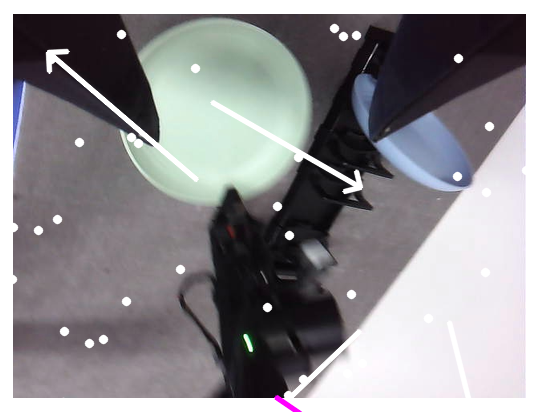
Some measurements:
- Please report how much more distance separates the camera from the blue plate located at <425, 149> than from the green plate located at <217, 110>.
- by 11.5 centimeters
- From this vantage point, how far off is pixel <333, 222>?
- I'd estimate 63.0 centimeters.
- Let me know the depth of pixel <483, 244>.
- Depth: 71.7 centimeters.
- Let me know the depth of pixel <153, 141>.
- Around 12.8 centimeters.
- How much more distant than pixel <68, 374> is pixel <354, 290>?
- Pixel <354, 290> is 20.8 centimeters farther back.
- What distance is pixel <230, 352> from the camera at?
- Maybe 30.6 centimeters.
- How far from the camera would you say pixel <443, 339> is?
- About 75.2 centimeters from the camera.
